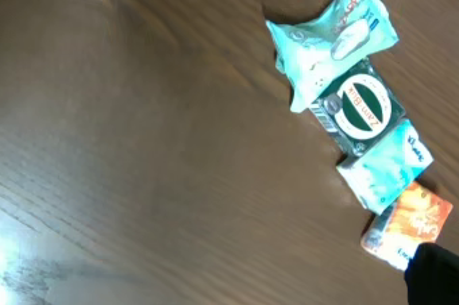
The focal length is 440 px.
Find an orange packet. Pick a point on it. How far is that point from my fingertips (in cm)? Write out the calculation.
Where the fingertips would meet: at (188, 269), depth ≈ 9.5 cm
Orange packet: at (409, 223), depth ≈ 38.2 cm
Ahead = object depth - fingertip depth = 38.2 - 9.5 = 28.7 cm
Right of the fingertips ≈ 19.1 cm
Down from the fingertips ≈ 6.2 cm
Straight-line distance = √(ahead² + right² + down²) = √(28.7² + 19.1² + 6.2²) = 35.0 cm
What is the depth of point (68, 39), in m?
0.34
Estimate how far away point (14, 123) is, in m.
0.33
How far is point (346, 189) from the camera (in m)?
0.40
